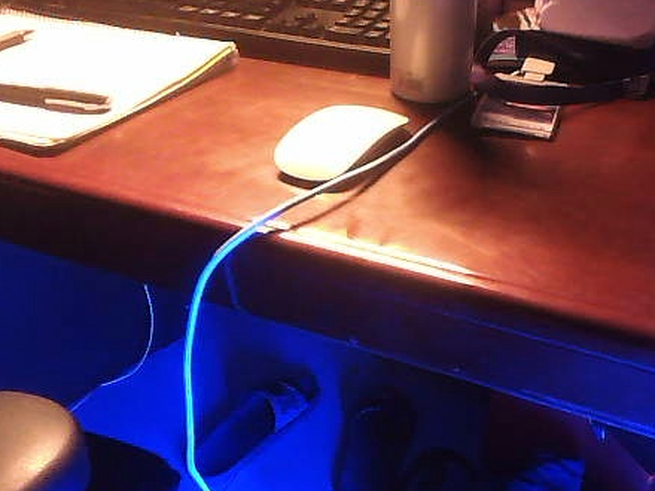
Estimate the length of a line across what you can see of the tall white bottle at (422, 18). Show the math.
True size ≈ 6.3 cm
Opposite edges: (392, 18), (475, 18)
Apparent size = 475 - 392 = 83 px
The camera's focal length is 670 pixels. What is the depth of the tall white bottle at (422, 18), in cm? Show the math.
Distance = focal length · true size / apparent size = 670 · 6.3 / 83 = 50.9 cm
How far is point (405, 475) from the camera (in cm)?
118.0
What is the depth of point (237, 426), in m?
1.250
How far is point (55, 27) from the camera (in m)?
0.674
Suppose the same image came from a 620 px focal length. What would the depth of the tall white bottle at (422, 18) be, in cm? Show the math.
Distance = focal length · true size / apparent size = 620 · 6.3 / 83 = 47.1 cm
